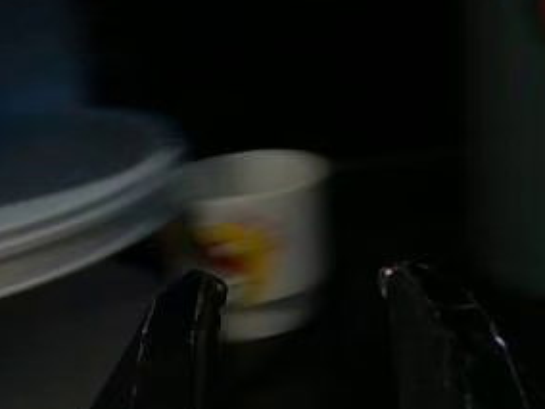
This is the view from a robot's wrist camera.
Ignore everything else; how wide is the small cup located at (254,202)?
67 mm.
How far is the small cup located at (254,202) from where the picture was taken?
385 mm.
